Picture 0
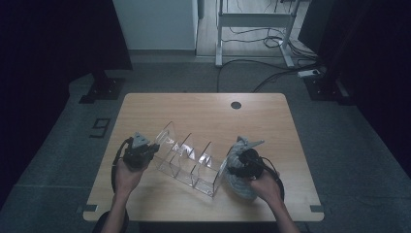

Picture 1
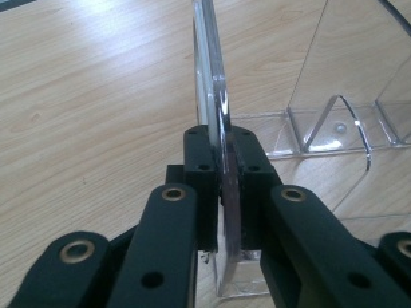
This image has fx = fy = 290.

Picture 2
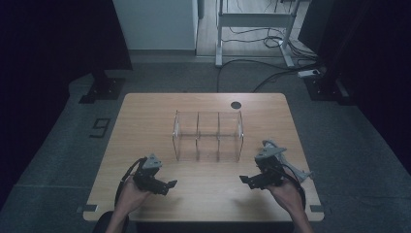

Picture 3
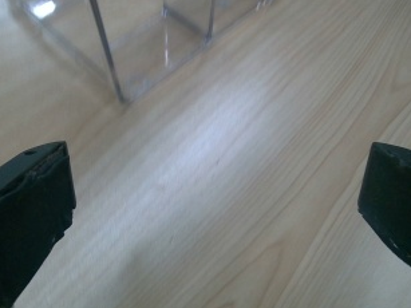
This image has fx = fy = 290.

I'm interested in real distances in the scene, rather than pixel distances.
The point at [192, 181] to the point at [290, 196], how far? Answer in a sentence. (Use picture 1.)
It comes to 28 mm.

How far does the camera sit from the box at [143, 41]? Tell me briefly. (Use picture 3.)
Roughly 208 mm from the viewpoint.

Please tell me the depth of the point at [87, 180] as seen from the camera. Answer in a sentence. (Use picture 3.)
It's roughly 159 mm from the lens.

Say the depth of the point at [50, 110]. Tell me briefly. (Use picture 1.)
Estimated at 266 mm.

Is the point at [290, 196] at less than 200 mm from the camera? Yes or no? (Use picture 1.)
Yes.

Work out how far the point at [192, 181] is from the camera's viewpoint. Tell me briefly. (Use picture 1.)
Close to 86 mm.

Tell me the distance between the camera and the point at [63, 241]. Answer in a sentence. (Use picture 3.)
Its depth is about 143 mm.

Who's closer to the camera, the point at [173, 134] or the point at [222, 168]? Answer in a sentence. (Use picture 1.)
I'd say the point at [222, 168].

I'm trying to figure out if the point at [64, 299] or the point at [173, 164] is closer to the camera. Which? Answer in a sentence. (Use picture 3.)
The point at [64, 299] is closer.

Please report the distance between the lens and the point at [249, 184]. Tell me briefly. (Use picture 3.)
165 mm, roughly.

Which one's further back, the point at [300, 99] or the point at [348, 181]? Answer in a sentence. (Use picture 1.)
It's the point at [300, 99].

